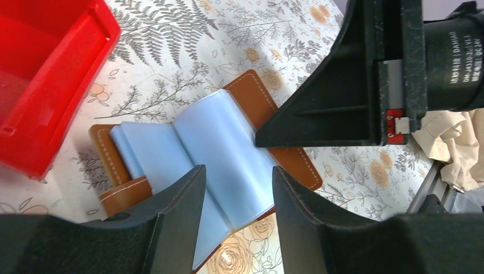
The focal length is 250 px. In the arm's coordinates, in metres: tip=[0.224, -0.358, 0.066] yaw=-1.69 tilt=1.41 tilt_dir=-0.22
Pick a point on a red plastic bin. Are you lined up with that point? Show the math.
Red plastic bin: at (45, 93)
Where the gripper would land, going straight down: (217, 184)
Offset right in the picture ≈ -0.107 m
Offset up in the picture ≈ 0.026 m
Picture right, in the arm's axes = (cos(yaw), sin(yaw)) = (cos(-1.69), sin(-1.69)) = (-0.119, -0.993)
Picture up, in the arm's axes = (-sin(yaw), cos(yaw)) = (0.993, -0.119)
Move = offset right × picture right + offset up × picture up = -0.107 × (-0.119, -0.993) + 0.026 × (0.993, -0.119) = (0.039, 0.103) m
New position = tip + move = (0.224, -0.358) + (0.039, 0.103) = (0.263, -0.255) m
Length of the move = √(0.039² + 0.103²) = 0.110 m
Lined up (within 0.02 m)? 0.110 ≥ 0.02, so no
